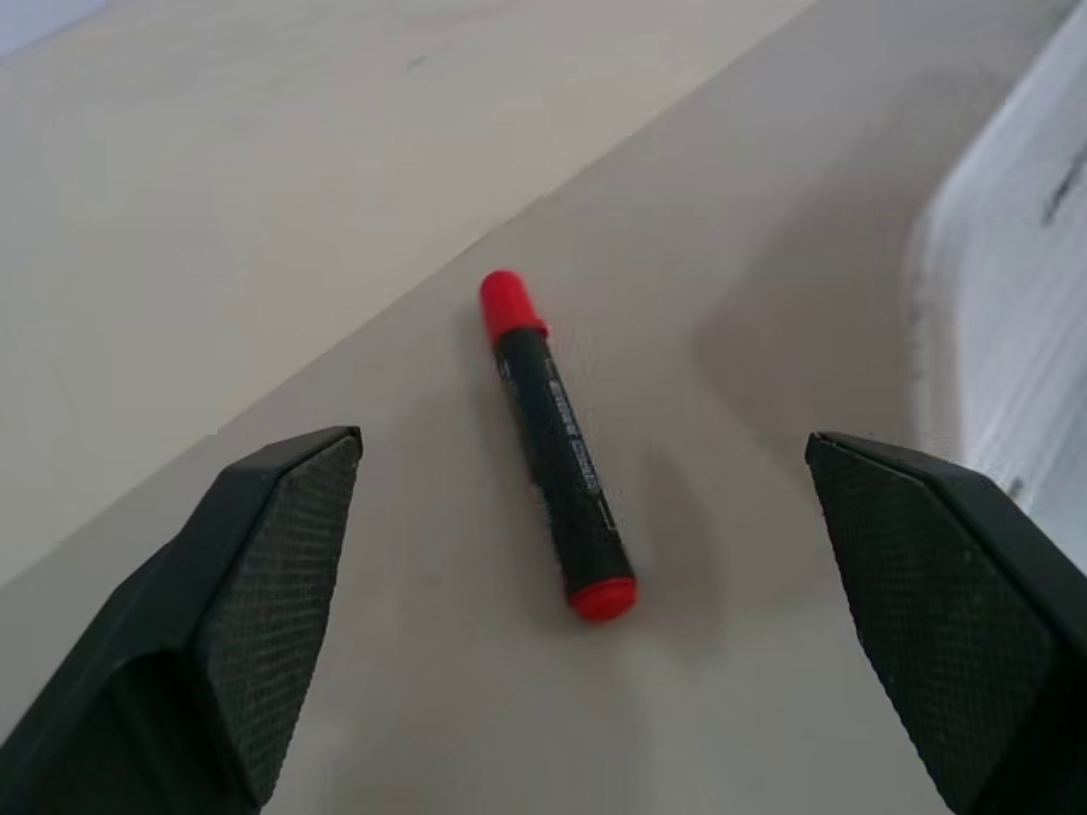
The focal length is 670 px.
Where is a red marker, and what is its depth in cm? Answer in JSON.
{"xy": [598, 578], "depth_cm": 15.7}
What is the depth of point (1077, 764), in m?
0.056
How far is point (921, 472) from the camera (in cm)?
7.5
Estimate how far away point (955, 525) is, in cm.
6.8
